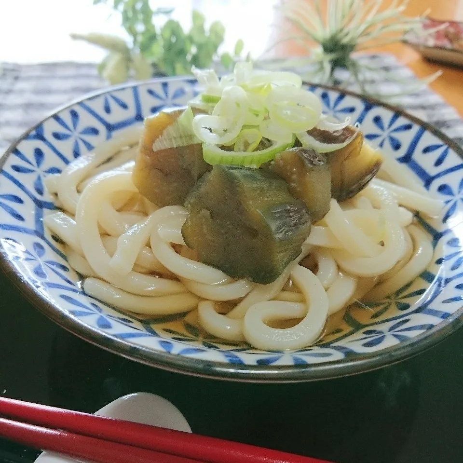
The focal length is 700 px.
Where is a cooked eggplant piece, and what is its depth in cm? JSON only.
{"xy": [245, 223], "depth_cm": 26.3}
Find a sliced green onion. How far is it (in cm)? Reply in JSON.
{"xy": [243, 156], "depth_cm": 27.3}
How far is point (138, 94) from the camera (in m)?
0.376
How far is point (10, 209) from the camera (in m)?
0.287
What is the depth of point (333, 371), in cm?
22.9
